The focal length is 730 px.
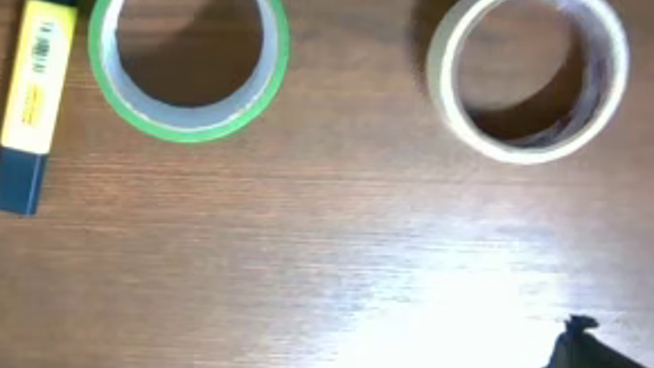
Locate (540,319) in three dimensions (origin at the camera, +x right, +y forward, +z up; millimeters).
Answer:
(113, 442, -72)

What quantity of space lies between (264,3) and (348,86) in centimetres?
8.1

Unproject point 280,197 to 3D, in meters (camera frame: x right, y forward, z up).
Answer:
(-0.026, 0.396, -0.007)

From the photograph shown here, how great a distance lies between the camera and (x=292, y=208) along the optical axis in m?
0.399

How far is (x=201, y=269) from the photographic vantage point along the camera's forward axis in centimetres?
39.9

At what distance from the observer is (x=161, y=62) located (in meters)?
0.364

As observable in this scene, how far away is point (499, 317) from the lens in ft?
1.435

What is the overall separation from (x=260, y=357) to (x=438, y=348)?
99mm

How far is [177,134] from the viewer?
336 millimetres

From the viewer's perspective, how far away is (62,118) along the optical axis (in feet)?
1.191

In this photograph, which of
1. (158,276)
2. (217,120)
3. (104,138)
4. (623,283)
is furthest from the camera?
(623,283)

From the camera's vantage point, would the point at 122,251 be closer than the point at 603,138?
Yes

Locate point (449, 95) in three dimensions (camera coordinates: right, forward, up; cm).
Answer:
(5.8, 37.1, 4.4)

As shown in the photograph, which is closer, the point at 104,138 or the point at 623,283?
the point at 104,138

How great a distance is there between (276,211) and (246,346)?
0.079 meters

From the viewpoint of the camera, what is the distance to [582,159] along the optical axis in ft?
1.378

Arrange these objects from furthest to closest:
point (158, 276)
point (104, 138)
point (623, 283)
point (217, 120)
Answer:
point (623, 283), point (158, 276), point (104, 138), point (217, 120)

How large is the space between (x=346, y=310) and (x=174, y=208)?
110mm

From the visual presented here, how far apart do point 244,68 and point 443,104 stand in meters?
0.100

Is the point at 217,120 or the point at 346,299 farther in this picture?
the point at 346,299

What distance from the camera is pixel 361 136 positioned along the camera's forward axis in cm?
39.5

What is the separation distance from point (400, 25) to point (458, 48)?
34 mm

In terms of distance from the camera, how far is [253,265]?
1.325 ft
